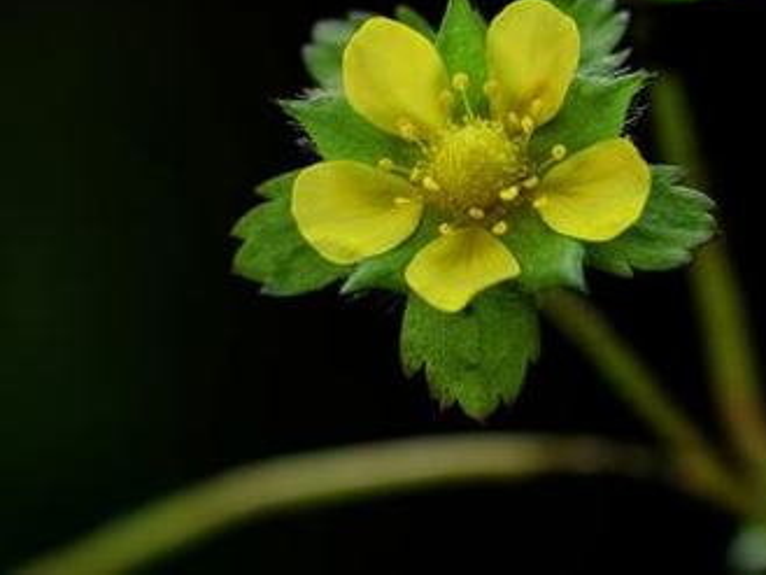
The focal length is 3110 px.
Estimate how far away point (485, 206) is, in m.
0.161
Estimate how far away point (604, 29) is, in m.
0.159
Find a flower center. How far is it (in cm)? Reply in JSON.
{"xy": [473, 168], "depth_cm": 16.2}
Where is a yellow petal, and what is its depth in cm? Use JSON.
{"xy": [352, 210], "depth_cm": 15.5}
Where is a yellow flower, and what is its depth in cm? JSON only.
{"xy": [464, 157], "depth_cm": 16.3}
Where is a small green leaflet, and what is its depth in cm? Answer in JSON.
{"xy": [473, 350], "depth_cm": 15.5}
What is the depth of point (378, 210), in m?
0.157
